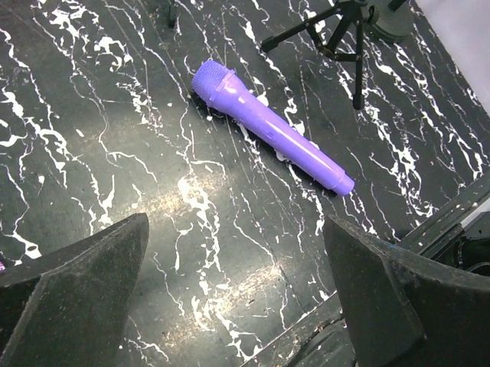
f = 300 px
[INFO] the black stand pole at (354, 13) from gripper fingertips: 33 cm
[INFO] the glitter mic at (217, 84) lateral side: Left
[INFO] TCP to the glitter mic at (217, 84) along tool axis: 21 cm
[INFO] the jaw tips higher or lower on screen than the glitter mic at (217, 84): Lower
